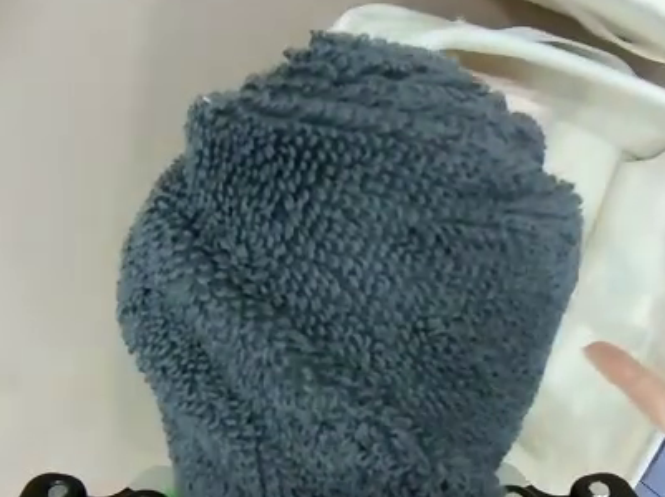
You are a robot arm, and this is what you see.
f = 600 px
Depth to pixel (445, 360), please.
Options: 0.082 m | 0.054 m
0.082 m
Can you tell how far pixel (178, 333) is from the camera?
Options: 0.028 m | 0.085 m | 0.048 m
0.085 m
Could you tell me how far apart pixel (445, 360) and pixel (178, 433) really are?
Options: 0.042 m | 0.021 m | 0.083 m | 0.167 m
0.042 m
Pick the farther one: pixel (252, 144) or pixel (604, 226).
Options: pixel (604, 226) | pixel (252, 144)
pixel (604, 226)
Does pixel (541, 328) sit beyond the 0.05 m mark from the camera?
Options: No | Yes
Yes
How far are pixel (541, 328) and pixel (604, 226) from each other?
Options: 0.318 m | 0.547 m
0.318 m
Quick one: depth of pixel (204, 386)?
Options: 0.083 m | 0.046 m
0.083 m
